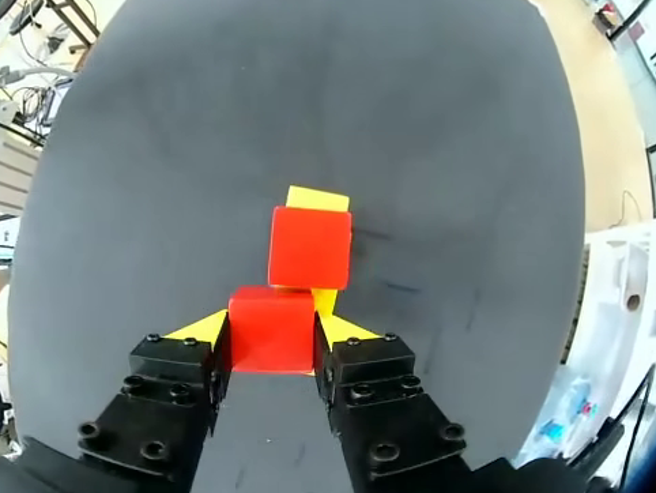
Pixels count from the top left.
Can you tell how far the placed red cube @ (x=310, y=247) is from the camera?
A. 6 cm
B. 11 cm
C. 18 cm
B
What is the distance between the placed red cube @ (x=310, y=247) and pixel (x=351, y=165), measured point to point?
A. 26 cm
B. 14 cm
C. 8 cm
B
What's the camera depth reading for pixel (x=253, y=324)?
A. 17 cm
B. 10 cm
B
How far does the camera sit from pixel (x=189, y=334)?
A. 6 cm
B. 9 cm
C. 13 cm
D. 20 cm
B
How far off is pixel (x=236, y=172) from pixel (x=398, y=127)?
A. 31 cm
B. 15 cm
B
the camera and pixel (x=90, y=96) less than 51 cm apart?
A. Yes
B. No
A
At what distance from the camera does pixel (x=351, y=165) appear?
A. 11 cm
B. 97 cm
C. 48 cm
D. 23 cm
D
